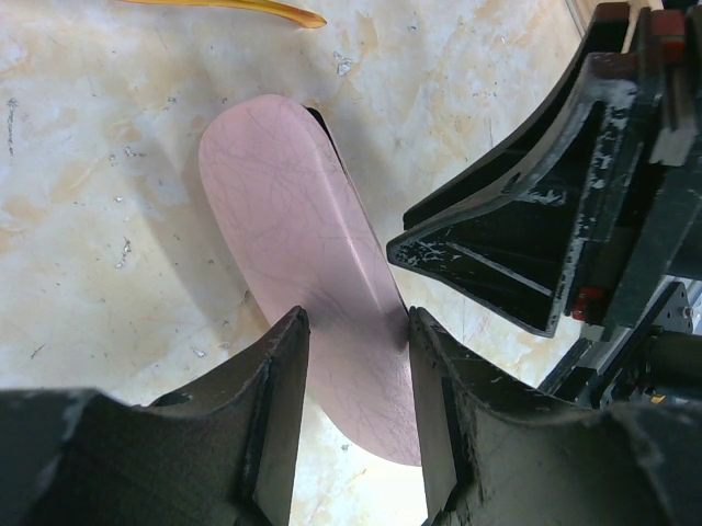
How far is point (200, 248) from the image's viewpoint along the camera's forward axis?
18.5cm

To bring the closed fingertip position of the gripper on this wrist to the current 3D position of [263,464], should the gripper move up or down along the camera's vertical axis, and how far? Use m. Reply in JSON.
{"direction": "down", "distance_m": 0.020}

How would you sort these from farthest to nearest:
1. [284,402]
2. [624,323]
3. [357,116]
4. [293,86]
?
1. [357,116]
2. [293,86]
3. [624,323]
4. [284,402]

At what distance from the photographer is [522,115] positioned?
30.7 centimetres

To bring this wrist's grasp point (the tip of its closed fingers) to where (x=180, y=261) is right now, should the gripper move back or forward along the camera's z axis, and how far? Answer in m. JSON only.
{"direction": "forward", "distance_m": 0.032}

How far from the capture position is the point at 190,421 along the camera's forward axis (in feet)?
0.159

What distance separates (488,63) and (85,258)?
26.3 centimetres

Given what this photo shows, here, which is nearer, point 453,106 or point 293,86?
point 293,86

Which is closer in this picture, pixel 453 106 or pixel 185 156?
pixel 185 156

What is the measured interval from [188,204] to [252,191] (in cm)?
5.9

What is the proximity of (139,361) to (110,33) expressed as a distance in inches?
5.08

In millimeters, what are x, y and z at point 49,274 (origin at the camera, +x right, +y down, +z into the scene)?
(-112, 4, 155)

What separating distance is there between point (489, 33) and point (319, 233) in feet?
0.760

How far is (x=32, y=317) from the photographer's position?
0.153 metres

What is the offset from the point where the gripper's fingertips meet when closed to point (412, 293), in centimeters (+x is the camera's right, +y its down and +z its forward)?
(3.3, -0.2, 10.6)

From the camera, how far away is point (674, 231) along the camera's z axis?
4.59 inches

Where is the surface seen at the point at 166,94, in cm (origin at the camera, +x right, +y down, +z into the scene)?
(-7.8, -7.0, 17.5)

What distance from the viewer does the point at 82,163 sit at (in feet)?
0.523

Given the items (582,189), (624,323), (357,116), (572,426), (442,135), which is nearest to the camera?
(572,426)

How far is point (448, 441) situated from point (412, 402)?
70mm

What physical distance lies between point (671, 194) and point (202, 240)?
0.548ft

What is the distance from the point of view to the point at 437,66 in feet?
0.847

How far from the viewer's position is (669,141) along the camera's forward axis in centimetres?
9.9

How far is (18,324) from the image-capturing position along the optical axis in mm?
151

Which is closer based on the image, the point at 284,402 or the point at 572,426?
the point at 572,426

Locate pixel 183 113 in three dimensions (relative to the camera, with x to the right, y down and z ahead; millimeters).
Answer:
(-73, -63, 179)

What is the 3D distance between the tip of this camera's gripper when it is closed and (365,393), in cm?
3.0
